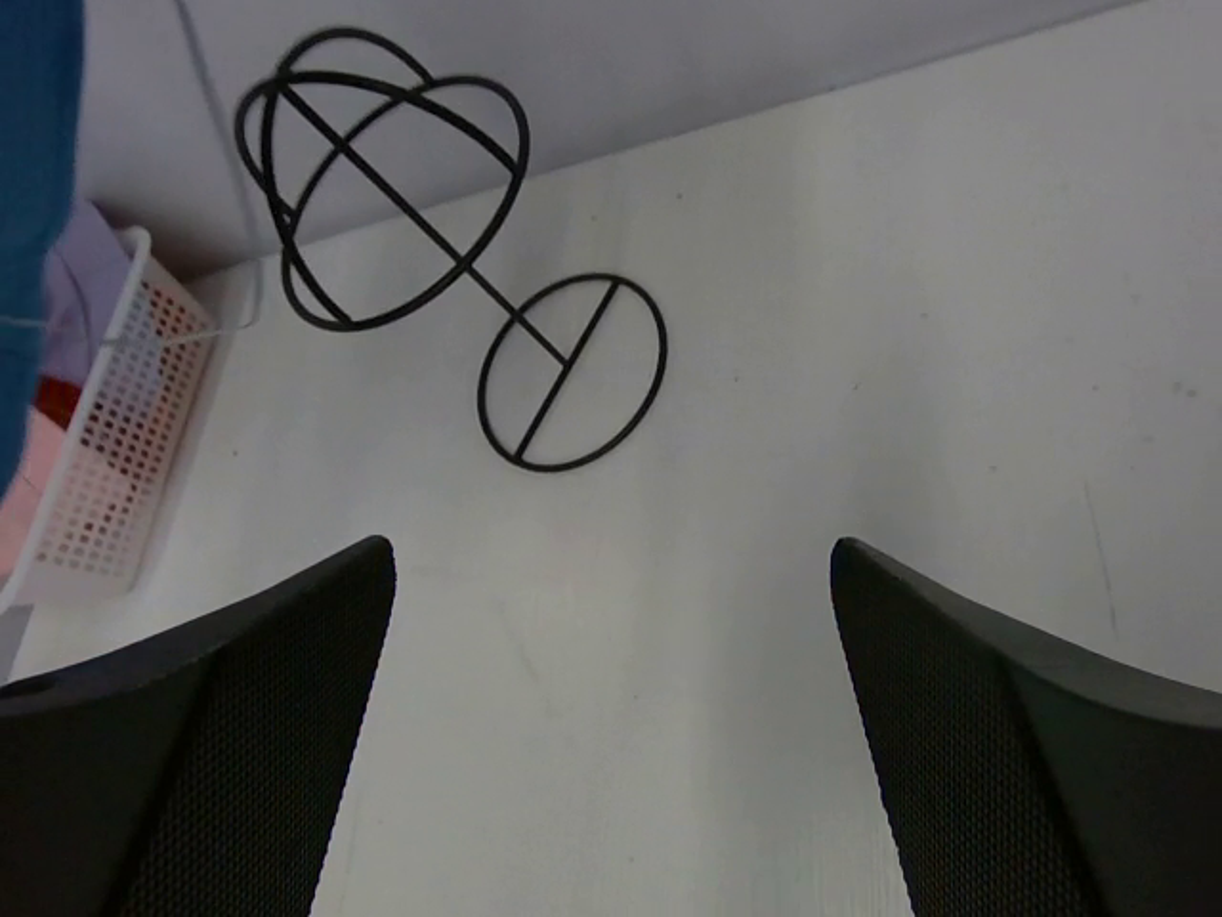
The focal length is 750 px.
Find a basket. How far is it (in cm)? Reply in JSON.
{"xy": [83, 549], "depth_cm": 59.9}
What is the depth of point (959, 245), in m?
0.398
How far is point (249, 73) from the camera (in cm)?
52.6
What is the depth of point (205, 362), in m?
0.710
